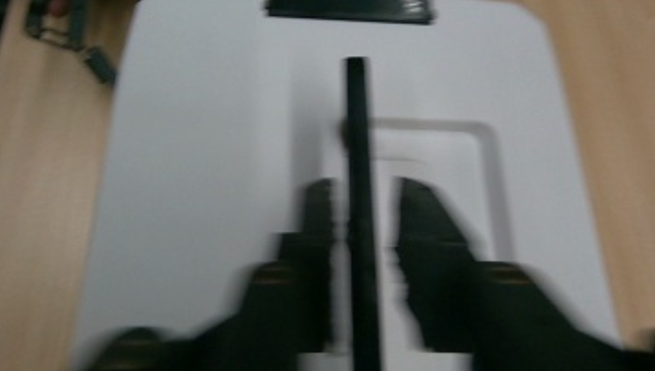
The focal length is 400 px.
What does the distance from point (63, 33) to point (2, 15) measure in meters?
0.12

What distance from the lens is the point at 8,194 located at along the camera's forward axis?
27.5 centimetres

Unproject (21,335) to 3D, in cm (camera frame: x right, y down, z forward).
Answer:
(-19.1, 9.4, 24.7)

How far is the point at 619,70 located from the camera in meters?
0.34

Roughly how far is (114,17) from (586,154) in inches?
15.68

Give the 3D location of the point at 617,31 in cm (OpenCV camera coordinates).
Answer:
(26.3, -13.9, 35.7)

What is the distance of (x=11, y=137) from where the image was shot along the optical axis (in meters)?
0.29

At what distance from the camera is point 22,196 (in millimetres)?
275

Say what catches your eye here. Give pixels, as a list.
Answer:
- white box (209, 152)

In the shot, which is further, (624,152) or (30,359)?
(624,152)

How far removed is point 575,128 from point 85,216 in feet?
1.24

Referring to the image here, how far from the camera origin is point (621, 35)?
355 mm

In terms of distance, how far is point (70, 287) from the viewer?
0.26 meters

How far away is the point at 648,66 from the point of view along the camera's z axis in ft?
1.14

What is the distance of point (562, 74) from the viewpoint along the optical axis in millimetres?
338

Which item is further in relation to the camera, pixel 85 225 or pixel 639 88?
pixel 639 88

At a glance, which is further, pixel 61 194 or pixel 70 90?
pixel 70 90

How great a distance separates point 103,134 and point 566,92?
371 mm
